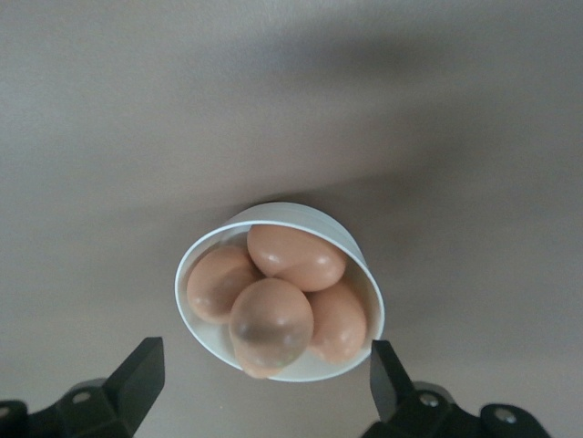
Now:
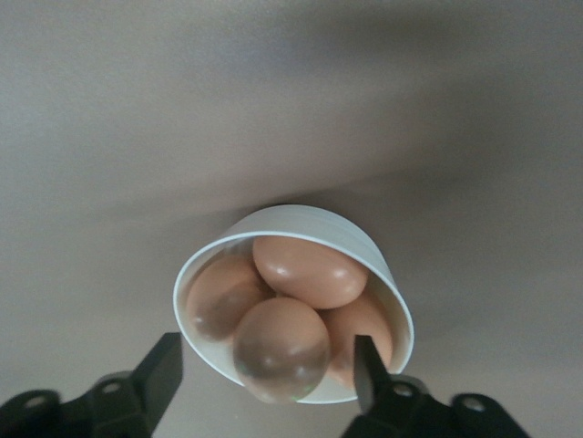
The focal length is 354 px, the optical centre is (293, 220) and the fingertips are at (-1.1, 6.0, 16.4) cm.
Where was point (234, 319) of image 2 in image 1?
[229, 300]
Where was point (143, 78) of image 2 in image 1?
[156, 88]
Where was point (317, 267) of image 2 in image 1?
[303, 254]
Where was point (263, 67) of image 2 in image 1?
[262, 83]
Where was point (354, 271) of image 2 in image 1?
[335, 258]
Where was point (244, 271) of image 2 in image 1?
[239, 258]
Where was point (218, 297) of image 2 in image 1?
[215, 279]
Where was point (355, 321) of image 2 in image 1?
[336, 303]
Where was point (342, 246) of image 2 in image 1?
[325, 235]
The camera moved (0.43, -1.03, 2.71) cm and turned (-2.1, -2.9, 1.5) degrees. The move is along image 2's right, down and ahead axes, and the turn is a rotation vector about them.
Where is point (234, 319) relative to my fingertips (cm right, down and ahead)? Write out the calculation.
Match in image 1: (229, 300)
Lens distortion: small
With the camera's turn undone = (229, 300) rotated by (2.1, 2.9, -1.5) degrees = (250, 287)
Parallax in y = 287 - 319 = -32 px
Pixels from centre = 287 - 220 = 67 px
Depth = (focal length × move down - pixels from centre × move ahead) / parallax = (354 × (-1.03) - 67 × 2.71) / (-32) = (-364.62 - 181.57) / (-32) = -546.19 / (-32) = 17.1 cm
Right of the camera = (x - centre x) × depth / focal length = (234 - 293) × 17.1 / 354 = -2.9 cm
Down from the camera = (y - centre y) × depth / focal length = (319 - 220) × 17.1 / 354 = 4.8 cm
From the fingertips = (right, down, depth) - fingertips = (-2.9, 4.8, 17.1) - (-1.1, 6.0, 16.4) = (-1.8, -1.2, 0.7) cm
Between the fingers? maybe
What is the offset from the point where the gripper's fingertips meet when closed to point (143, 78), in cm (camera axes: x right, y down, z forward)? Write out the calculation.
Match in image 1: (156, 88)
Lens distortion: small
With the camera's turn undone = (156, 88) rotated by (2.1, 2.9, -1.5) degrees = (171, 79)
Parallax in x = 171 - 143 = 28 px
Pixels from centre = 171 - 293 = -122 px
Depth = (focal length × move right - pixels from centre × move ahead) / parallax = (354 × 0.43 - (-122) × 2.71) / 28 = (152.22 - (-330.62)) / 28 = 482.84 / 28 = 17.2 cm
Right of the camera = (x - centre x) × depth / focal length = (143 - 293) × 17.2 / 354 = -7.3 cm
Down from the camera = (y - centre y) × depth / focal length = (78 - 220) × 17.2 / 354 = -6.9 cm
From the fingertips = (right, down, depth) - fingertips = (-7.3, -6.9, 17.2) - (-1.1, 6.0, 16.4) = (-6.2, -12.9, 0.8) cm
Between the fingers? no
